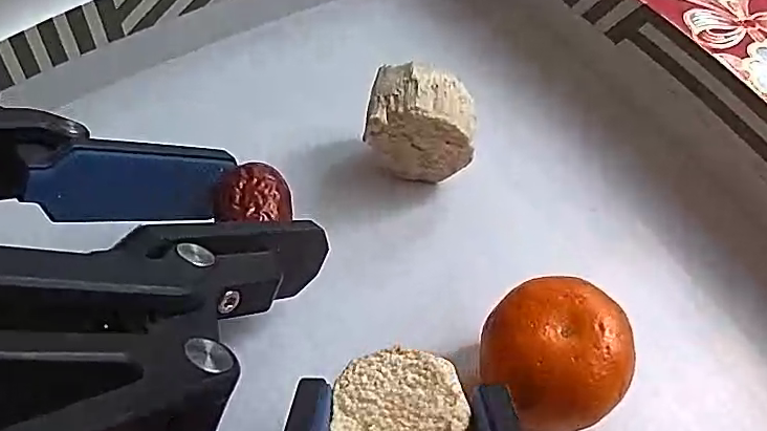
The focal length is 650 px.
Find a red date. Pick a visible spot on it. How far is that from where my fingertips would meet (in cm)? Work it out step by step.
Where the fingertips would meet: pixel (395, 417), depth ≈ 12.9 cm
Red date: pixel (254, 191), depth ≈ 15.0 cm
Ahead = object depth − fingertip depth = 15.0 − 12.9 = 2.1 cm
Right of the fingertips ≈ -3.3 cm
Down from the fingertips ≈ -4.8 cm
Distance = √(ahead² + right² + down²) = √(2.1² + (-3.3)² + (-4.8)²) = 6.2 cm
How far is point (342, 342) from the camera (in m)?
0.16
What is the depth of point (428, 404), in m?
0.11
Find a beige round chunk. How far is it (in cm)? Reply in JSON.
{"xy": [398, 404], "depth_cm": 11.4}
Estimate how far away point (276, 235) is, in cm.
13.4
